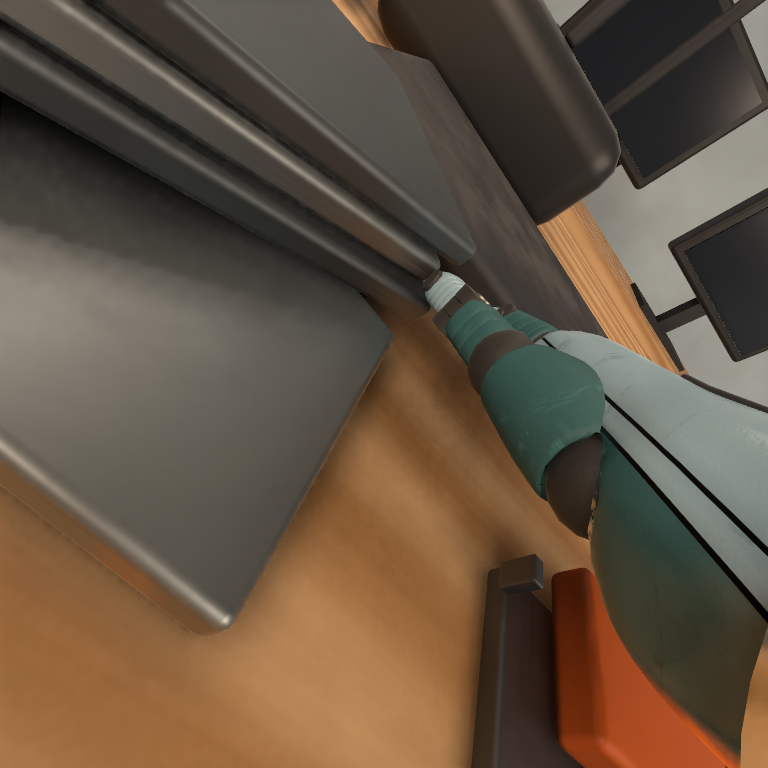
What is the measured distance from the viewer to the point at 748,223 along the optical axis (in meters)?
1.16

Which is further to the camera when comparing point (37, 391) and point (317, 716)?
point (317, 716)

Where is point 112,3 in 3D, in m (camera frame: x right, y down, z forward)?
(-0.043, -0.060, 0.071)

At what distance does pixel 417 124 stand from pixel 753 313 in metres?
1.50

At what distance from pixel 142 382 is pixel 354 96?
0.326 feet

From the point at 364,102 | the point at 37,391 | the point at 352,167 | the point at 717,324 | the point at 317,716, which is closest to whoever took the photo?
the point at 37,391

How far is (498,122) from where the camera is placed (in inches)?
13.32

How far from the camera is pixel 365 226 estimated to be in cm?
12.5

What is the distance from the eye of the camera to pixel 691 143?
1107 millimetres

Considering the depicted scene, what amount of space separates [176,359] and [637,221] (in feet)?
7.71

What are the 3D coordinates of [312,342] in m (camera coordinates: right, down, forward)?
(-0.018, -0.010, 0.114)

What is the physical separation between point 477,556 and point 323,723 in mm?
73

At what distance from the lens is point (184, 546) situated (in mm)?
70

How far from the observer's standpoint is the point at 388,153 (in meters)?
0.13

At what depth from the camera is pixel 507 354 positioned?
10.0 centimetres

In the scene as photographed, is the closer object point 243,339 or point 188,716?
point 188,716

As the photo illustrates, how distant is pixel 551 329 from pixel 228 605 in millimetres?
100

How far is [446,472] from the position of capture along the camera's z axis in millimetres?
153

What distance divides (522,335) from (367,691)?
0.08 metres

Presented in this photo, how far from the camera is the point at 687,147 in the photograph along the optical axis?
3.654 feet

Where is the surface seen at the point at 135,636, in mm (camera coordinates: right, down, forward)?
(-38, 38, 69)

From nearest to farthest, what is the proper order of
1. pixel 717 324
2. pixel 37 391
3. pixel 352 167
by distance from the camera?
1. pixel 37 391
2. pixel 352 167
3. pixel 717 324
